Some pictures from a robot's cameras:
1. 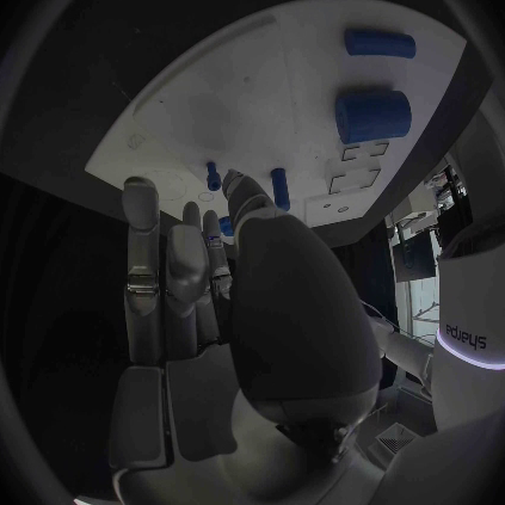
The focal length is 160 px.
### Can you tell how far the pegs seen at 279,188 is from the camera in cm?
15.6

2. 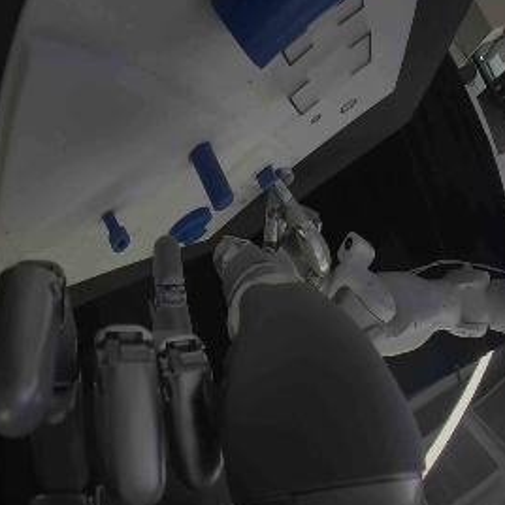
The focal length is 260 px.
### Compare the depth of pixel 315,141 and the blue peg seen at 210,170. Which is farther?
pixel 315,141

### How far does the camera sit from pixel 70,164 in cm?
9.7

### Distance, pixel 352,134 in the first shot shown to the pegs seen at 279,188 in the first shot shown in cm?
8.1

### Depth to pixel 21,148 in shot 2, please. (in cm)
6.9

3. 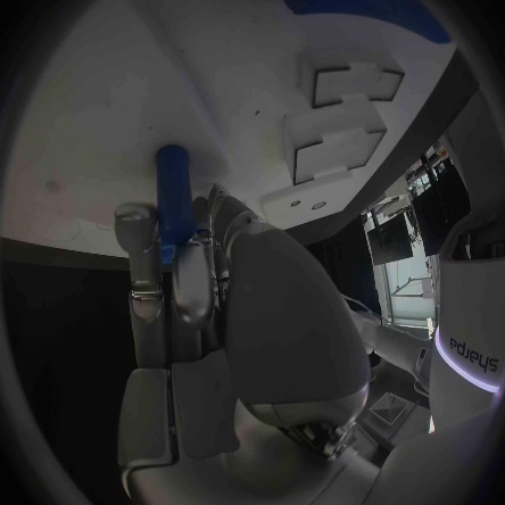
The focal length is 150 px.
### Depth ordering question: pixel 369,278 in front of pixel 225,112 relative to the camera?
no

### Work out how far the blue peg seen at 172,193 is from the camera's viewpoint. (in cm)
5.8

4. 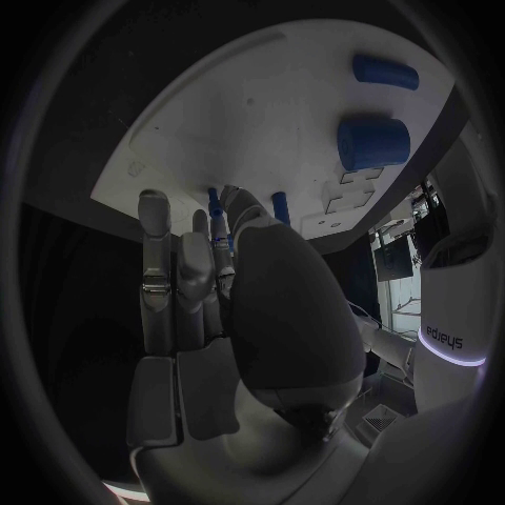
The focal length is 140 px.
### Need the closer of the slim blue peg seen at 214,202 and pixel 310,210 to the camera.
slim blue peg seen at 214,202

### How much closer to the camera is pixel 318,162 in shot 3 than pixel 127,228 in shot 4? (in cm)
9.5

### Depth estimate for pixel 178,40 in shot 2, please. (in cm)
9.9

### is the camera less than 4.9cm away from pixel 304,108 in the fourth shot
no

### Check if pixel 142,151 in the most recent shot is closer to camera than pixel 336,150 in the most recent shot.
yes

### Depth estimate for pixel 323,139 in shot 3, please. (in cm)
7.4

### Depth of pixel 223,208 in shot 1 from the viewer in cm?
25.2

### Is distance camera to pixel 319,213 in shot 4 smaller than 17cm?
no

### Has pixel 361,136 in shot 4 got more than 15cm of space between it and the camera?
no

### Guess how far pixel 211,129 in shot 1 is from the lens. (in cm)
10.6

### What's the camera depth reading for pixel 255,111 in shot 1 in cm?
9.8

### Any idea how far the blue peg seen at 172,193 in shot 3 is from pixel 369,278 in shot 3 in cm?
161.8

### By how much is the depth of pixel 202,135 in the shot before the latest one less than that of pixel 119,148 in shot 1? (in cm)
4.7

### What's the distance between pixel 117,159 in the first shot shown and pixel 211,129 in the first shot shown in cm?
11.0

